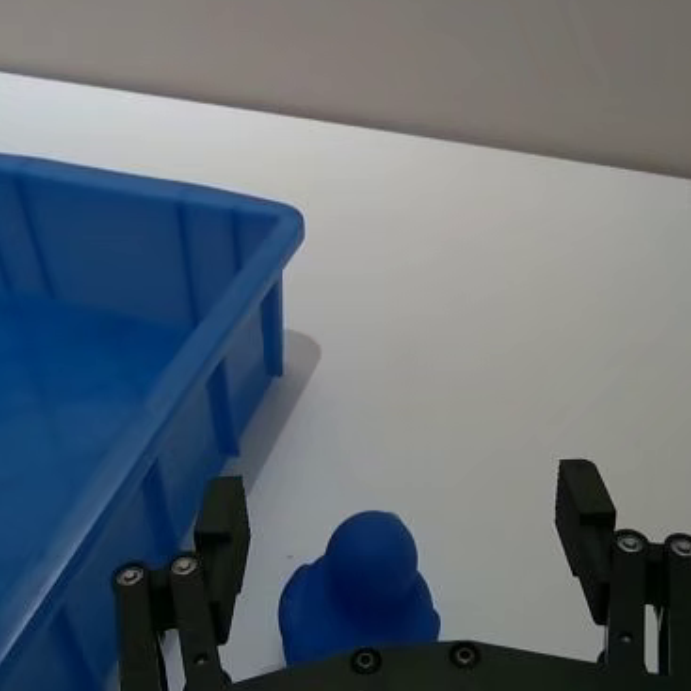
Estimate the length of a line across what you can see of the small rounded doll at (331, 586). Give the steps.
Physical size ≈ 4.2 cm
Edges: (281, 595), (421, 572)
Apparent size = √((421 − 281)² + (595 − 572)²) = 142 px
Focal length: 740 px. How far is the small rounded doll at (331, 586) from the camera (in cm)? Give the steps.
Depth = focal length × physical size ÷ apparent size = 740 × 4.2 ÷ 142 = 21.9 cm
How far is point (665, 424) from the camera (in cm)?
31.6
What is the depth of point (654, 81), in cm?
46.4
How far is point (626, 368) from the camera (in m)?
0.342
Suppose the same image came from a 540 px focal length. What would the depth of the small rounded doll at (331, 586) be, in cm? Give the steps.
Depth = focal length × physical size ÷ apparent size = 540 × 4.2 ÷ 142 = 16.0 cm
